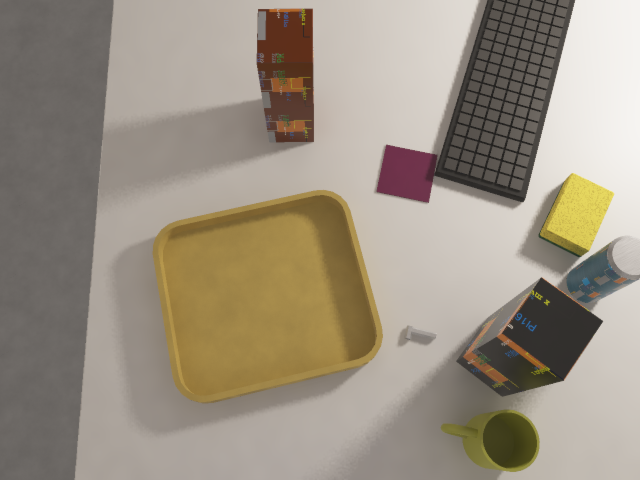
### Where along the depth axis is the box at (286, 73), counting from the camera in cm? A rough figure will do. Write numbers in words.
Seventy-four centimetres

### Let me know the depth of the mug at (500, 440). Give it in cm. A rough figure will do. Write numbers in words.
Seventy-eight centimetres

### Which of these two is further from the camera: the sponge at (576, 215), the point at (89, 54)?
The point at (89, 54)

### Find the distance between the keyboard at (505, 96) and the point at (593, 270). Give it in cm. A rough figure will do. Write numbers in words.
Thirty centimetres

